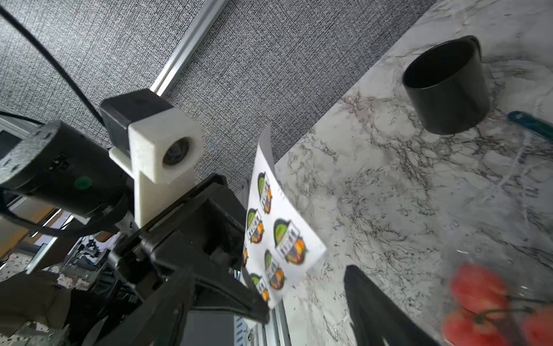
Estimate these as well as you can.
Q: camera image wise should i go up or down to be aiming at the strawberry box at (x=479, y=296)
Use a full sentence.
A: For the jaws to point directly at the strawberry box at (x=479, y=296), the camera frame direction is down.
Q: camera image wise should i go up or down to be aiming at the sheet at (x=278, y=239)
Use a full sentence.
A: For the jaws to point directly at the sheet at (x=278, y=239), the camera frame direction is up.
Q: Figure out whether the strawberry box at (x=479, y=296) lies left or right of the hand. Use a full sentence.
A: Relative to the end effector, the strawberry box at (x=479, y=296) falls on the right.
Q: Estimate how much forward motion is left before the fingertips draw level with the strawberry box at (x=479, y=296). Answer in centimeters. A rough figure will do. Use a full sentence.
A: The strawberry box at (x=479, y=296) lies ahead of the gripper tips, along the gripper axis, by 5 centimeters.
